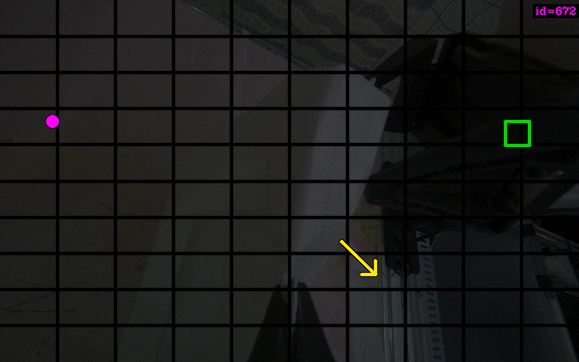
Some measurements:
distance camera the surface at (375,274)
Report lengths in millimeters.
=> About 373 mm.
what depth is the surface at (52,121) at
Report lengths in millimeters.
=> About 250 mm.
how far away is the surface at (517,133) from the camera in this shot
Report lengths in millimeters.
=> About 88 mm.
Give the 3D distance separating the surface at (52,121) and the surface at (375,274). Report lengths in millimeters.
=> About 482 mm.
